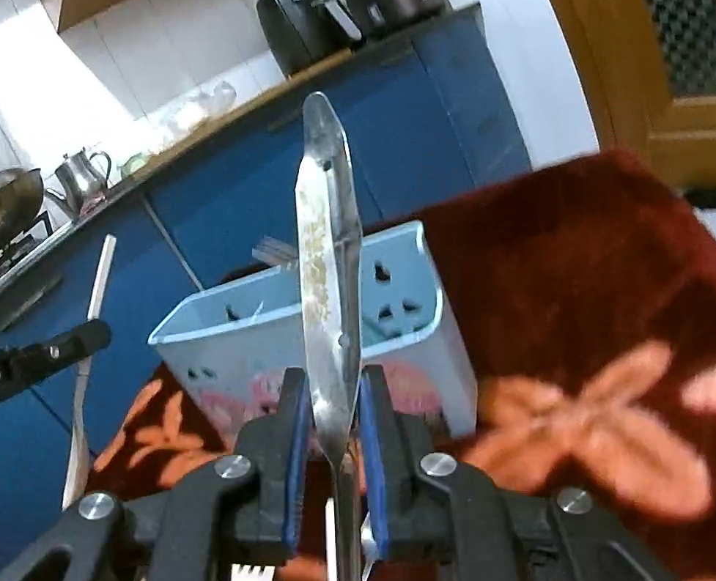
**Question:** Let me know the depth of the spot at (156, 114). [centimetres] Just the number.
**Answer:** 116.2

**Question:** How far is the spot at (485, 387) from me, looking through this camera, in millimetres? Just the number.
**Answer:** 291

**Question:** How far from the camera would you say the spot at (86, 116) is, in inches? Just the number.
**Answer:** 40.5

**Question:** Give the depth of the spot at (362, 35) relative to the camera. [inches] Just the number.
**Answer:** 43.3

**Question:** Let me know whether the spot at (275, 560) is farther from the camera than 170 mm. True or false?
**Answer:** false

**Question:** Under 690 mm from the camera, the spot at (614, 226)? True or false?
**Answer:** true

